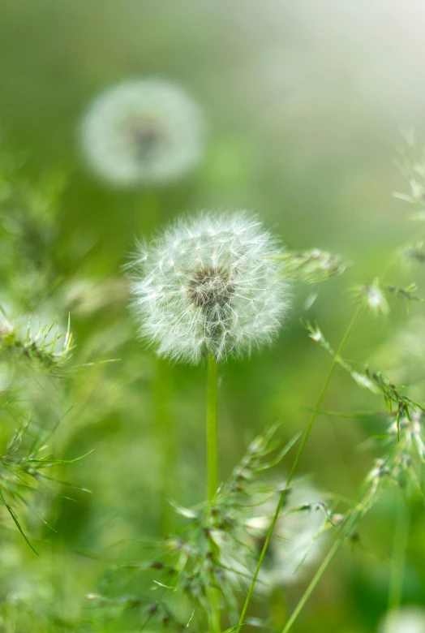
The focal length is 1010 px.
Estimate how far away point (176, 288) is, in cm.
29.0
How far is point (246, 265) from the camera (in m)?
0.285
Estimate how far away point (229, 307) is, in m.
0.279
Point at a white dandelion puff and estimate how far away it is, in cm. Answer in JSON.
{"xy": [210, 288], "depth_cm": 28.0}
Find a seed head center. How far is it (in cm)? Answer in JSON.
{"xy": [211, 288], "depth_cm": 28.0}
